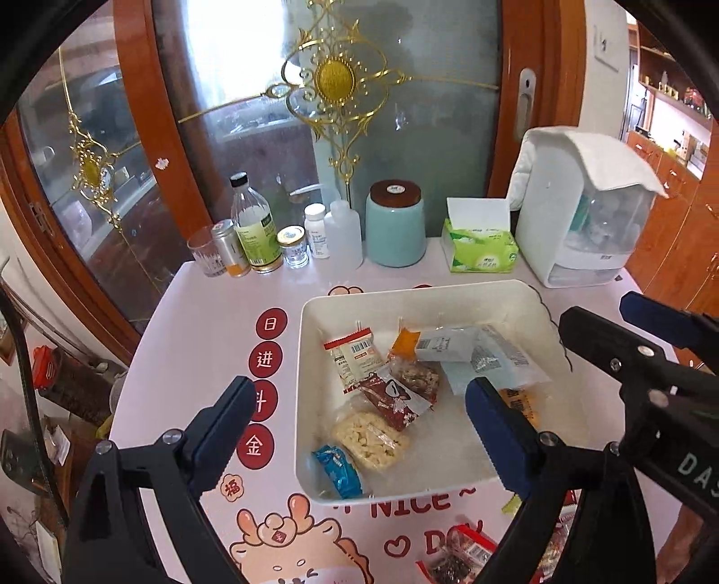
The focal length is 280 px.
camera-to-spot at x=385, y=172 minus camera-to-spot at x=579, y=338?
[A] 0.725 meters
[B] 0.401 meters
[B] 0.401 meters
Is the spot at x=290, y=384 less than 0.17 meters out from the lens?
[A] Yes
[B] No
[B] No
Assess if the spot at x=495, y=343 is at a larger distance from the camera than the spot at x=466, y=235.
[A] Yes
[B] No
[B] No
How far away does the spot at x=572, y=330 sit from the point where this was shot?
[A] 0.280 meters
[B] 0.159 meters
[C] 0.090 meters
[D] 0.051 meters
[C] 0.090 meters
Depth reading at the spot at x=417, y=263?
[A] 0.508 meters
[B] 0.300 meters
[A] 0.508 meters
